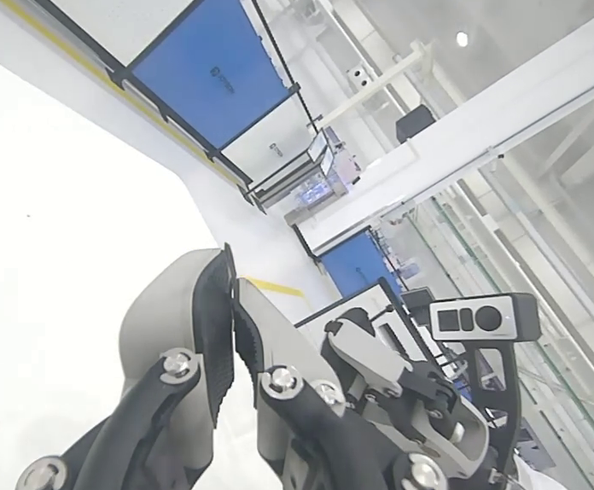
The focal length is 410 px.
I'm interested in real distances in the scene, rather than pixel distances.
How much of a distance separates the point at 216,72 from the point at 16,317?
8.871 feet

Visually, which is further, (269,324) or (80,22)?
(80,22)

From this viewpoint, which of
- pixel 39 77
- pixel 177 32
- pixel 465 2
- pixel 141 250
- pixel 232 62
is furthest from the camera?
pixel 465 2

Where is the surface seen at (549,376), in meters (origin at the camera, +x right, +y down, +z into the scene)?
(2.834, 1.515, 4.821)

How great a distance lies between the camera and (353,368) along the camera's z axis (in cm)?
23.8

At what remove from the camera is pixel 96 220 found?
0.40 meters

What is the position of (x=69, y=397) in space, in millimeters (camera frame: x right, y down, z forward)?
(-163, 109, 245)

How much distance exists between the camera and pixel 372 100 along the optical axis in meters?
5.33

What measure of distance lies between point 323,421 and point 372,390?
0.17 m

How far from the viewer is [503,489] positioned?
0.806 ft

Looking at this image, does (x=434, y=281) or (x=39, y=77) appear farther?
(x=434, y=281)

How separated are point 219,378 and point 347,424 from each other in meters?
0.05

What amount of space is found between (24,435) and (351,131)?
5402 millimetres

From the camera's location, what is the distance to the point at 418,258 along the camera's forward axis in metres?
5.09

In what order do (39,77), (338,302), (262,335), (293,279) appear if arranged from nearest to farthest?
(262,335)
(338,302)
(39,77)
(293,279)

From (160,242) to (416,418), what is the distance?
0.40 m

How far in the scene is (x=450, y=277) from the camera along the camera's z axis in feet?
16.77

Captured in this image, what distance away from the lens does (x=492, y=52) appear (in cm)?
461.5

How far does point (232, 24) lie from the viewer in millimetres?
2399

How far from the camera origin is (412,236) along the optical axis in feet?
16.82

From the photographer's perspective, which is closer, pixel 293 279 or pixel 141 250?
pixel 141 250

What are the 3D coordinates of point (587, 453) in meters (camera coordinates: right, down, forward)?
(3.138, 2.292, 4.561)

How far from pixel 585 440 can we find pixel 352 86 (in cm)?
490.2
